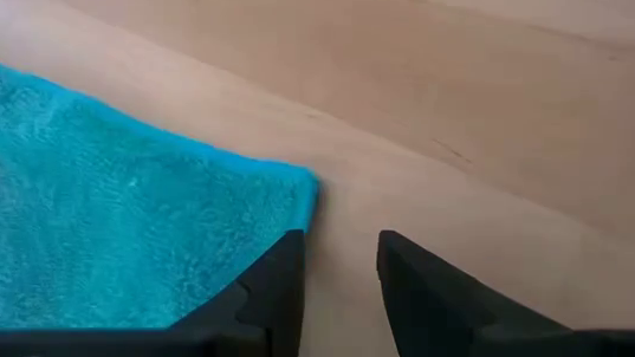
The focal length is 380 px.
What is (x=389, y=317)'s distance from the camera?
0.319ft

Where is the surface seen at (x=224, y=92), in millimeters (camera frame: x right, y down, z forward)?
(-36, -33, 148)

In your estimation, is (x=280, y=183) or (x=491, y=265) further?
(x=280, y=183)

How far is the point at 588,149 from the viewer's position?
0.099 metres

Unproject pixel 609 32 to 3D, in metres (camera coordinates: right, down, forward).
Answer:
(0.079, -0.039, 0.104)

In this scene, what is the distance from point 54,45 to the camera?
201 mm

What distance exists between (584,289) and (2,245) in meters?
0.214

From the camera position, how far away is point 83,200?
0.153m

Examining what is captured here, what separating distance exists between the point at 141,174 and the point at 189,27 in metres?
0.067

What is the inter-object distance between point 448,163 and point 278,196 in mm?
53

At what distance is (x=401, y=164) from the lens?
116 mm

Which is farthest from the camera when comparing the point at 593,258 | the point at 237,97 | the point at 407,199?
the point at 237,97

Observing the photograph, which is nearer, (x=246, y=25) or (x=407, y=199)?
(x=407, y=199)

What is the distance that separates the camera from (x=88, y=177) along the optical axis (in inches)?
6.06

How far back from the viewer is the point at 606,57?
10.2cm

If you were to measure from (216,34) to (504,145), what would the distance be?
11.7 centimetres

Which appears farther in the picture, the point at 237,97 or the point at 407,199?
the point at 237,97

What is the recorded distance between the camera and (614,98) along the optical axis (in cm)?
9.9

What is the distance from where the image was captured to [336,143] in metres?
0.125

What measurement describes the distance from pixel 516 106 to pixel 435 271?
5.8cm

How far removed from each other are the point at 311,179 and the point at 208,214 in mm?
39

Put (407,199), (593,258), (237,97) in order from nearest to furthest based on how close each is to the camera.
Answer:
(593,258) → (407,199) → (237,97)

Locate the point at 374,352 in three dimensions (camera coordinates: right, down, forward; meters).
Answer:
(0.016, 0.048, 0.106)
